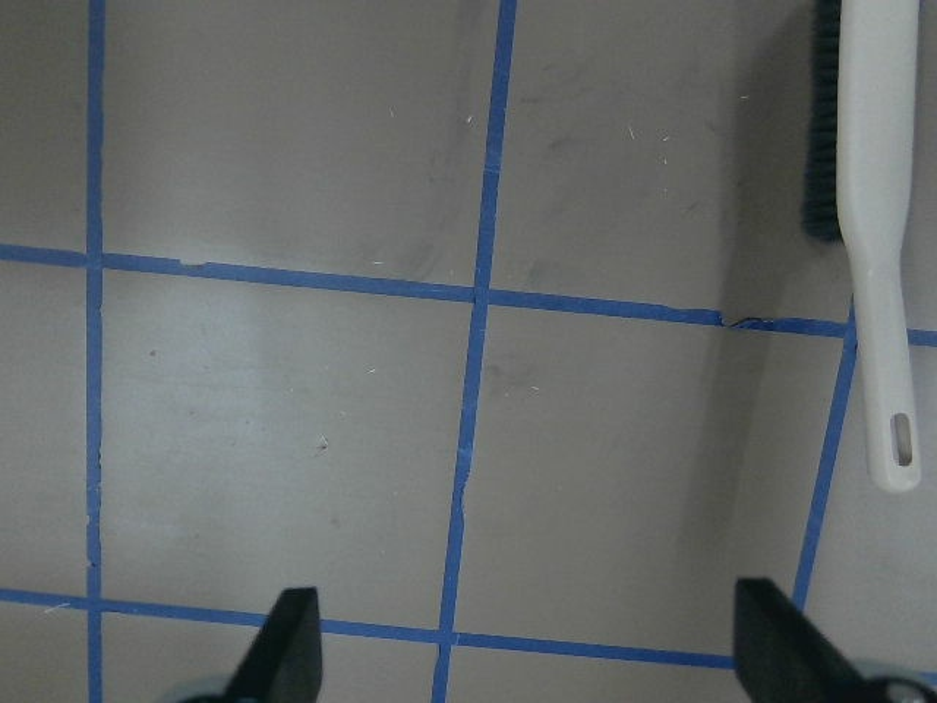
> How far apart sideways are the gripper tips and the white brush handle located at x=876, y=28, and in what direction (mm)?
Right by 198 millimeters
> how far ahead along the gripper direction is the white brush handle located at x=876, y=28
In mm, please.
209 millimeters
